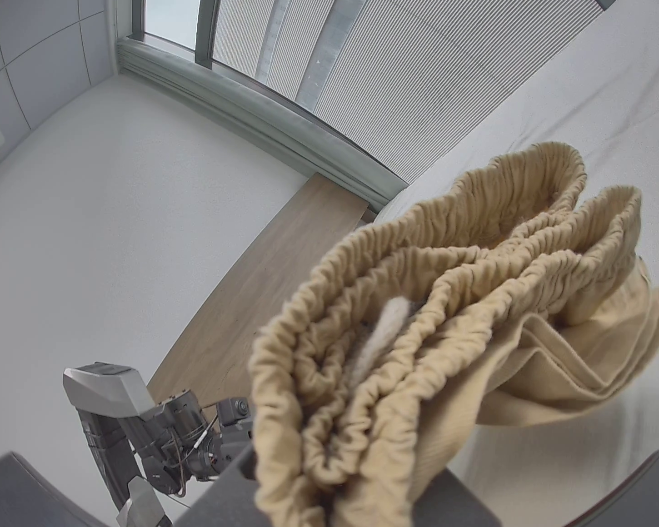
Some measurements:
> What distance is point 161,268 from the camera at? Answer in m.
Looks like 0.951 meters.
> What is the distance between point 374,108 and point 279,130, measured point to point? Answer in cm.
About 53.4 centimeters apart.
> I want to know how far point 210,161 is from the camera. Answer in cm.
125.2 centimeters from the camera.
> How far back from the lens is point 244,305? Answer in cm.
It's roughly 98.4 centimeters from the lens.
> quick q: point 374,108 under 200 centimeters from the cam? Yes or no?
yes
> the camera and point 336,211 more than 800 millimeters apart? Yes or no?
yes
